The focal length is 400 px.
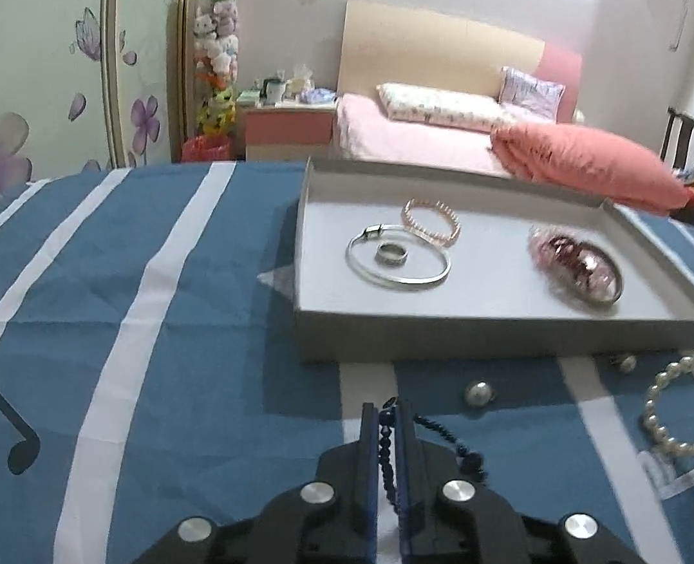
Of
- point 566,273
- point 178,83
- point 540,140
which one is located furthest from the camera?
point 178,83

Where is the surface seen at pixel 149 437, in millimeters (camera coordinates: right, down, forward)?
(-91, 67, 153)

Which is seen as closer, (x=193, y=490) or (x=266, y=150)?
(x=193, y=490)

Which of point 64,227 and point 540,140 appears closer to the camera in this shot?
point 64,227

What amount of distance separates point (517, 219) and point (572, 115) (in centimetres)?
232.8

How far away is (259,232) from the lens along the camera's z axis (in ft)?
0.969

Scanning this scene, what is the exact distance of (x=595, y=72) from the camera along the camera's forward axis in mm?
1964

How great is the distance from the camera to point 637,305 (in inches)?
10.37

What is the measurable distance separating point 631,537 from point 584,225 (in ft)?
1.087

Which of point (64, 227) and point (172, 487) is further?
point (64, 227)

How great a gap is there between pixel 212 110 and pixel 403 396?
203.6cm

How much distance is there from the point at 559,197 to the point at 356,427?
331mm

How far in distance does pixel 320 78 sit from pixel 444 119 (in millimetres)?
760

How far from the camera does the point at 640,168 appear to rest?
3.589 feet

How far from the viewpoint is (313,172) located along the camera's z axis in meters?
0.341

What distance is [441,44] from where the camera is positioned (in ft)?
6.073

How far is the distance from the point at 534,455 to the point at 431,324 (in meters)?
0.082

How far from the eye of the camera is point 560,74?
1929 mm

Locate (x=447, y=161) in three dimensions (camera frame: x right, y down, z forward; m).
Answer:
(0.349, -0.438, 1.343)

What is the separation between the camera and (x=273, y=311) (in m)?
0.226

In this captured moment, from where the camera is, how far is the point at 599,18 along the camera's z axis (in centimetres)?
173.2

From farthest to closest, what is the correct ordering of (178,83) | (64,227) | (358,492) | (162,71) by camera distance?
1. (178,83)
2. (162,71)
3. (64,227)
4. (358,492)

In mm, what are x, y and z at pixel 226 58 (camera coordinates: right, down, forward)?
(-625, -1132, 1706)
